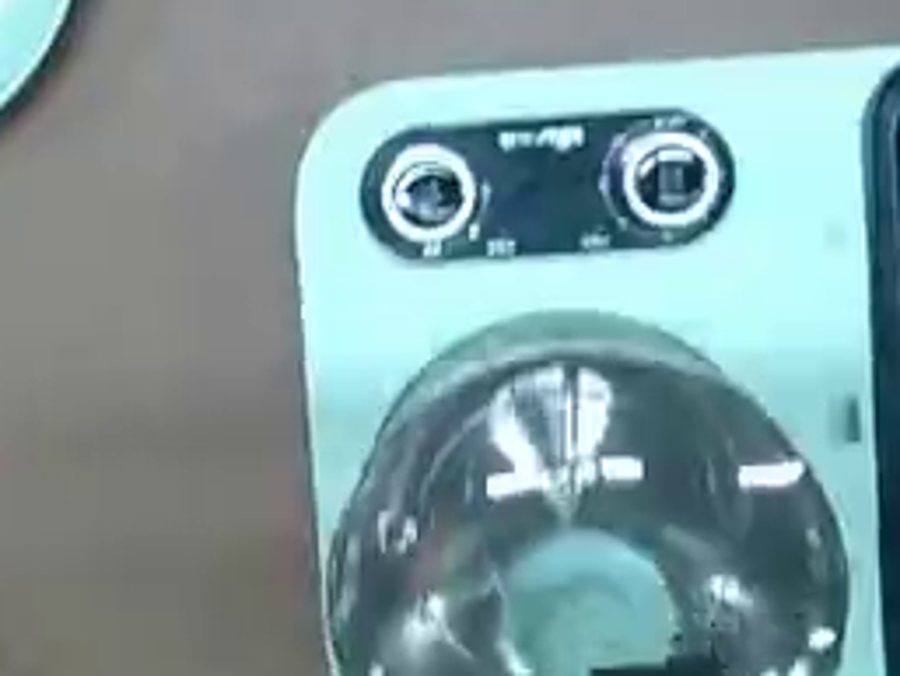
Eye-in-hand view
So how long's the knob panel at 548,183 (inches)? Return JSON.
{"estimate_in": 5.3}
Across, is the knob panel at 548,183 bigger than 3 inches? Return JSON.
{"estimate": false}
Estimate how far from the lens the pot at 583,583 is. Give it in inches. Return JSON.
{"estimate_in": 15.2}
